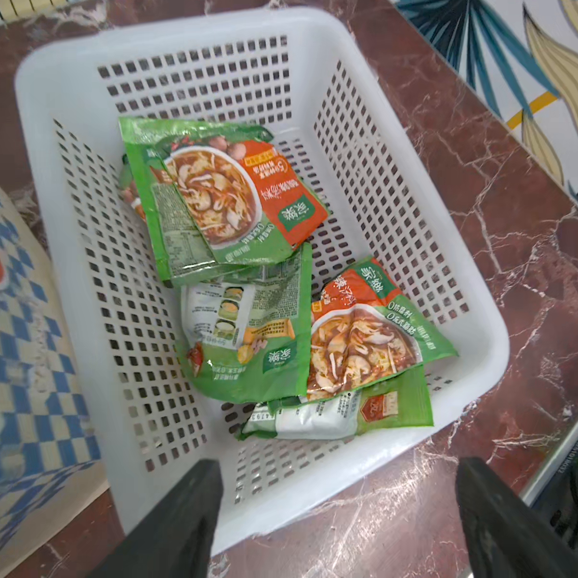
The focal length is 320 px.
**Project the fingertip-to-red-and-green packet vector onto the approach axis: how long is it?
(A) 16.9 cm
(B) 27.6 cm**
A

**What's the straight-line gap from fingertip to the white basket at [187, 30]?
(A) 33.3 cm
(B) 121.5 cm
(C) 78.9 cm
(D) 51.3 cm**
A

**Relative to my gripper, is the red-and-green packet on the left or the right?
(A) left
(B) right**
B

